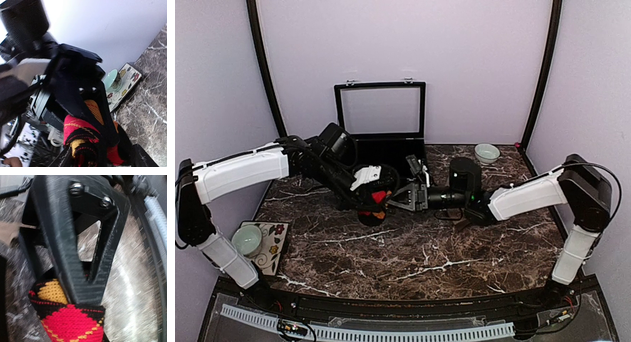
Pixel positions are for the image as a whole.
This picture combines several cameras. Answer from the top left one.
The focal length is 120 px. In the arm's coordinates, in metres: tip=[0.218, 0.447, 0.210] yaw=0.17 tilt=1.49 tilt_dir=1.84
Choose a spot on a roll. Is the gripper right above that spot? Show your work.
Roll: pixel (77, 128)
Where the gripper would land: (103, 150)
Offset right in the image ≈ 0.001 m
Offset up in the image ≈ 0.010 m
Image right, in the arm's axes = (cos(yaw), sin(yaw)) = (cos(0.17), sin(0.17)) = (0.986, 0.169)
Image up, in the arm's axes = (-sin(yaw), cos(yaw)) = (-0.169, 0.986)
Move = offset right · image right + offset up · image up = 0.001 · (0.986, 0.169) + 0.010 · (-0.169, 0.986) = (-0.001, 0.010) m
New position = tip + move = (0.218, 0.447) + (-0.001, 0.010) = (0.217, 0.457) m
Length of the move = √((-0.001)² + 0.010²) = 0.010 m
Lined up (within 0.02 m)? 0.010 < 0.02, so yes
